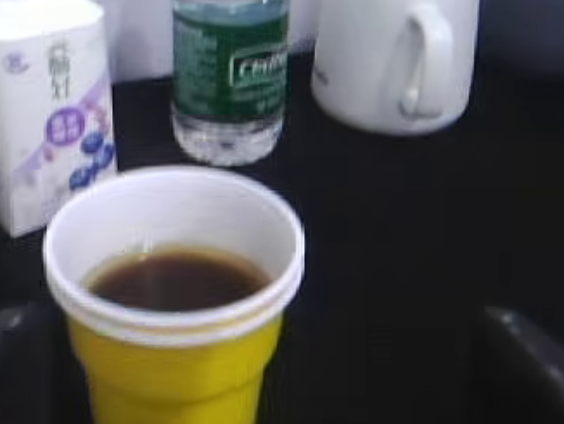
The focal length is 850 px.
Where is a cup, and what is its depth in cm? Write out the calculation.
Location: (175, 378)
Edges: (81, 364), (285, 305)
Size in the image = √((285 - 81)² + (364 - 305)²) = 212 px
Actual size ≈ 5.7 cm
Depth = focal length · actual size / size in the image = 850 · 5.7 / 212 = 22.9 cm
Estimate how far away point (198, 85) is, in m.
0.41
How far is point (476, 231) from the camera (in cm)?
37.9
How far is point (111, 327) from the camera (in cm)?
21.3
